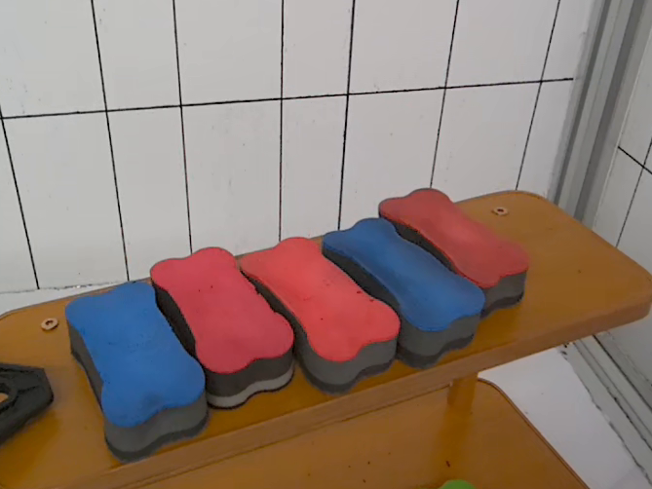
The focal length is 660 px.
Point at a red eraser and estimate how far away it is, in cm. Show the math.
Location: (430, 220)
Edge pixels: (409, 193), (522, 294)
Span in pixels = √((522 − 409)² + (294 − 193)²) = 152 px
Physical span ≈ 7.0 cm
Depth = focal length × physical span ÷ span in pixels = 660 × 7.0 ÷ 152 = 30.4 cm
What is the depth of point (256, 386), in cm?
25.1
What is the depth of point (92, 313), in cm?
26.6
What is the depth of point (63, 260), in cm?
56.7
